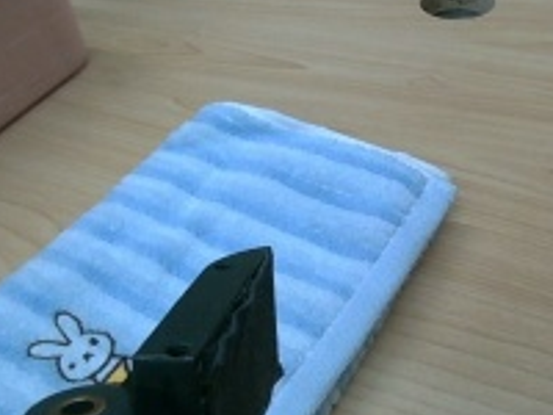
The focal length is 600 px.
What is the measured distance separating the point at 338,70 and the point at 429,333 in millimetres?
188

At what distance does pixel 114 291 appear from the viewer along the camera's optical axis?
0.228m

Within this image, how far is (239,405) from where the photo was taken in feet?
0.265

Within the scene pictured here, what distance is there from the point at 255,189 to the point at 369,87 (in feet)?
0.377

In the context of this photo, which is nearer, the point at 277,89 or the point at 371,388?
the point at 371,388

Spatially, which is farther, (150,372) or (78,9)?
(78,9)

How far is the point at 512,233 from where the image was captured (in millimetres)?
235

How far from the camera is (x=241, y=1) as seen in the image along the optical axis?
43.7cm

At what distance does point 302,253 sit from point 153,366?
0.515 feet

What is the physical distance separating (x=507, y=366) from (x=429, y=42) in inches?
8.89

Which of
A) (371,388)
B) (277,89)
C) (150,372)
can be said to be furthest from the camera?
(277,89)

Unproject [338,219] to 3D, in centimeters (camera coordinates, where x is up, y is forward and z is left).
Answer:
(-0.5, 23.0, -2.4)

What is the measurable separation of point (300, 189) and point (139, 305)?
0.074 m

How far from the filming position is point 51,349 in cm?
21.5

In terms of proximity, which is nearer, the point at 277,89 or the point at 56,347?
the point at 56,347

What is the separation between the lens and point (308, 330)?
0.199 m

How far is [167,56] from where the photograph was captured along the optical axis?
392 millimetres

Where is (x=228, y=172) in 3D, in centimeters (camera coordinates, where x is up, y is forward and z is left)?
(1.4, 26.5, 1.9)

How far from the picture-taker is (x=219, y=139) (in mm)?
280

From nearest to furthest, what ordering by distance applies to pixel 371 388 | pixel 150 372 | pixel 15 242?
pixel 150 372 < pixel 371 388 < pixel 15 242

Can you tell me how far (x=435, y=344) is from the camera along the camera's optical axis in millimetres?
204

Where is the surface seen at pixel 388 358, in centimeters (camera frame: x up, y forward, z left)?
(-5.3, 20.4, -3.9)

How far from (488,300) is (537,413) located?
4.8 cm
